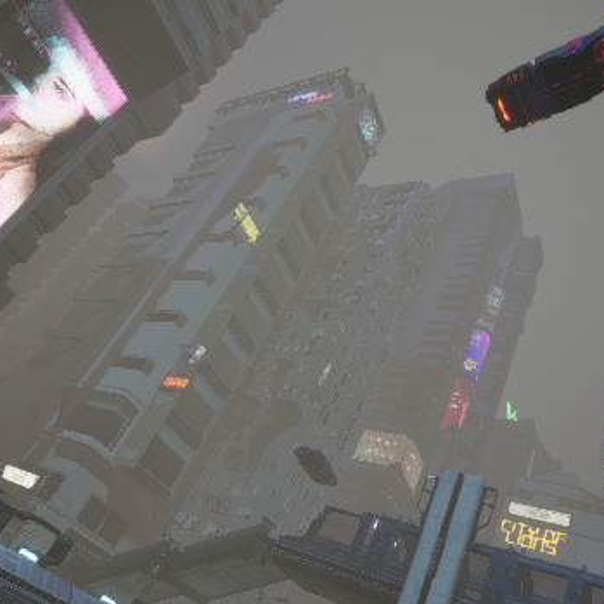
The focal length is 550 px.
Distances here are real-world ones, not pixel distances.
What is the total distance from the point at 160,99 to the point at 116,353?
78.9 ft

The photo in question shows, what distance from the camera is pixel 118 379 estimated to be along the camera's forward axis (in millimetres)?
50795

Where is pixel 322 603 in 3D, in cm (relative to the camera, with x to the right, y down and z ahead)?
(283, 4333, 7541)

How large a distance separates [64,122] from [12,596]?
42328 mm

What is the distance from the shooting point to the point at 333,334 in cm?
7110

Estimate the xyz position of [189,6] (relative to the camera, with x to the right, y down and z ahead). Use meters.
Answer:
(-7.97, -20.16, 40.31)

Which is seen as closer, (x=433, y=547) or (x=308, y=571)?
(x=433, y=547)

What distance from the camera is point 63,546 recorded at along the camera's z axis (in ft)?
86.2

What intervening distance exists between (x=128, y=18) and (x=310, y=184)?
112ft

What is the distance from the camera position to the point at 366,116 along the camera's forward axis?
78.9 meters

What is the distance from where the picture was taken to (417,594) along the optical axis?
24.6 meters

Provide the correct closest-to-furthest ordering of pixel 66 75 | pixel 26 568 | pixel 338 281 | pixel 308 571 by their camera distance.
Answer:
pixel 26 568
pixel 308 571
pixel 66 75
pixel 338 281

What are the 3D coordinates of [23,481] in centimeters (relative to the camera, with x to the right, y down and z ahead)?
(-2396, 1550, 4467)

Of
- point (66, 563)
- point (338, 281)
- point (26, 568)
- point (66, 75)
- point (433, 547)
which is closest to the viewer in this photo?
point (26, 568)

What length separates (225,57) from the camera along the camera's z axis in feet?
171

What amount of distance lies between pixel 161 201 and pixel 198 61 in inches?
1197

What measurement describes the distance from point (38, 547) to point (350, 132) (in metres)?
60.7

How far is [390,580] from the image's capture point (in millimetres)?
26423

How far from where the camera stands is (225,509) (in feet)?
198

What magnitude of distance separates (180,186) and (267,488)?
44161mm

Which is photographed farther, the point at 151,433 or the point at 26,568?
the point at 151,433

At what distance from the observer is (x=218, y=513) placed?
61.4 m
